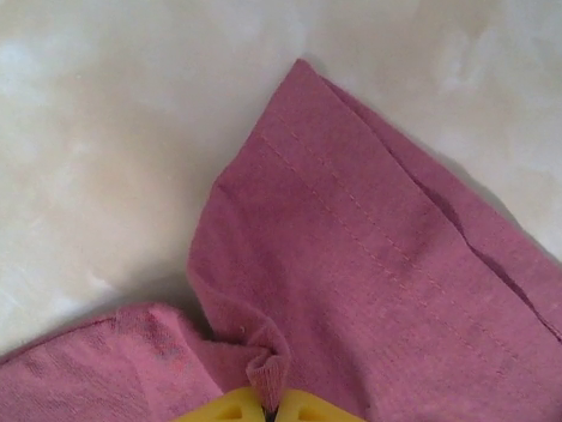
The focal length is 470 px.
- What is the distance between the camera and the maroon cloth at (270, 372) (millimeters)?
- 88 mm
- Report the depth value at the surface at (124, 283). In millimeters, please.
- 120 mm
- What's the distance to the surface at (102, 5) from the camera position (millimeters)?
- 109 mm
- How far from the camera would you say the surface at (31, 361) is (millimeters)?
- 116 mm
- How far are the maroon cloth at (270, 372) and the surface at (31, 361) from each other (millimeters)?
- 69 mm
